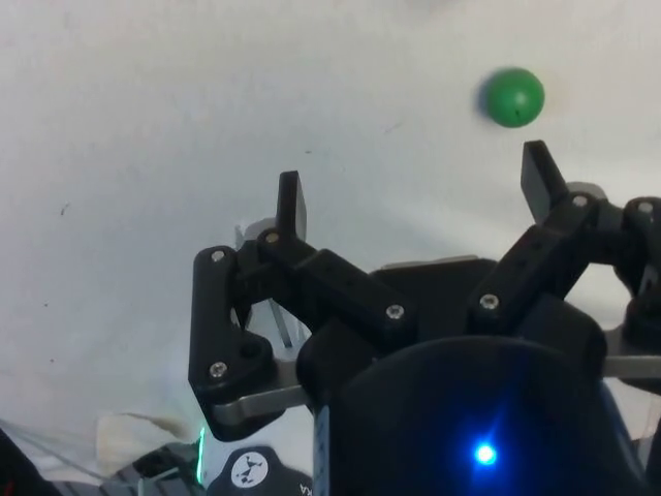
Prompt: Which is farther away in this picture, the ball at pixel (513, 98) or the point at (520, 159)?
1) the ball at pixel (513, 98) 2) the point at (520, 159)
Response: 2

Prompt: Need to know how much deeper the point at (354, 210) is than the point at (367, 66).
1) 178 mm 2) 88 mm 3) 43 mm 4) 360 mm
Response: 2

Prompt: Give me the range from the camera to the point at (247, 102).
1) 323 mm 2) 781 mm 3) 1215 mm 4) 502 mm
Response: 4

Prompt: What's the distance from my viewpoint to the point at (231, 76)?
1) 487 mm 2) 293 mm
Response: 1

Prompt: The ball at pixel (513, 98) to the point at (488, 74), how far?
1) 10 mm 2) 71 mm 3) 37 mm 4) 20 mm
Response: 3

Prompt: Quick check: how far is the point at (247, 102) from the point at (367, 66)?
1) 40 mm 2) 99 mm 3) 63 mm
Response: 2

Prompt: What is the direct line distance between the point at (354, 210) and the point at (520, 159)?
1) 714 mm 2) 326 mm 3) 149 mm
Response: 3

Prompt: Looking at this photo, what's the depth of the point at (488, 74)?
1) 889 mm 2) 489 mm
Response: 2

